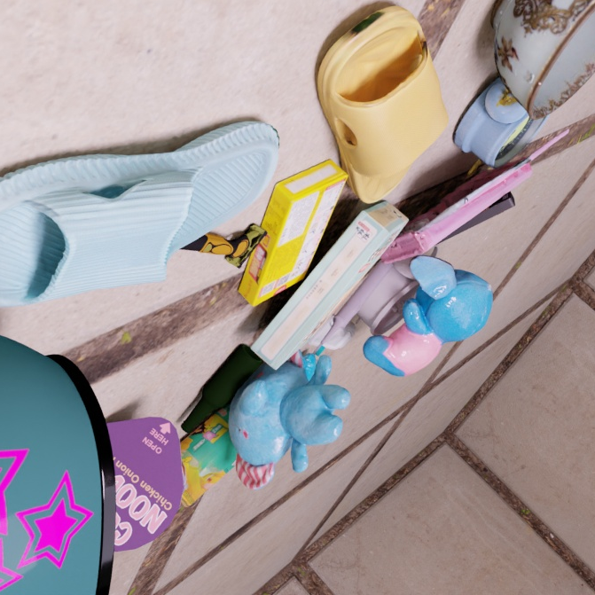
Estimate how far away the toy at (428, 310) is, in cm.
109.0
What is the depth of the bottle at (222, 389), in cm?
93.8
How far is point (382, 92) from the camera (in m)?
0.670
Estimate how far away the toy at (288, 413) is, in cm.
93.4
